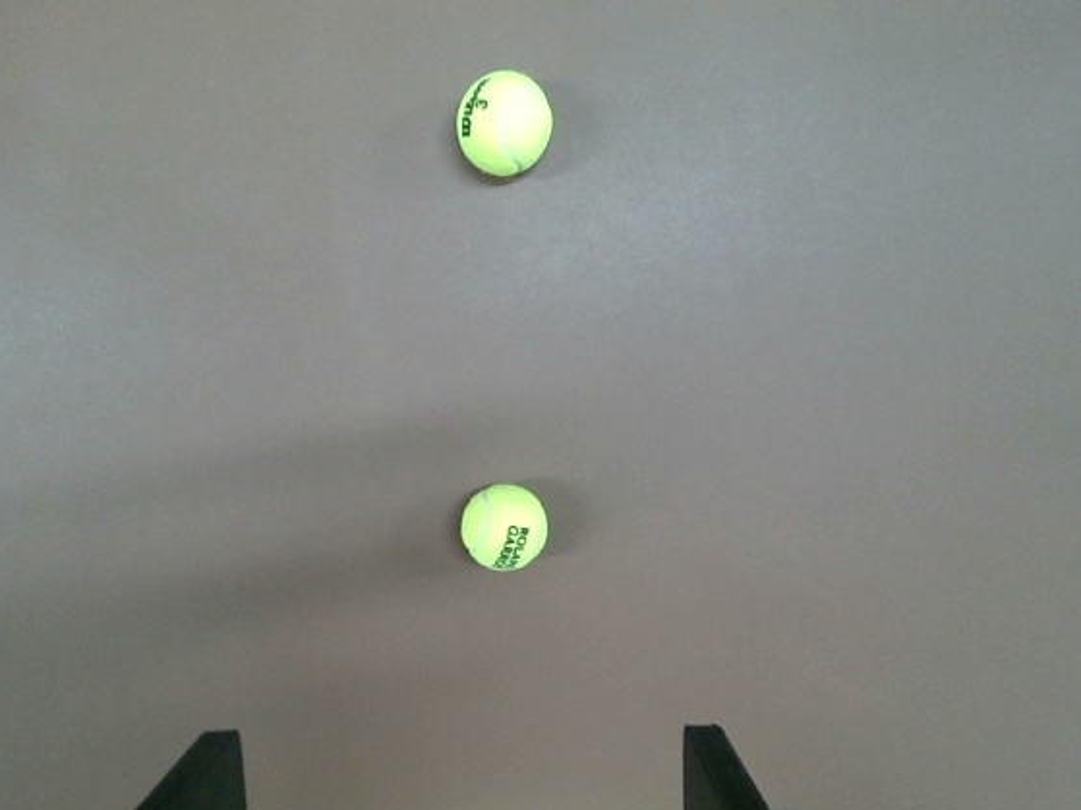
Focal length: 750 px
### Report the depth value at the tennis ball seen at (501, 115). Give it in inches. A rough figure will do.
20 in

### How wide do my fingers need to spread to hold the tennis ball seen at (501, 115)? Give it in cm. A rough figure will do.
7 cm

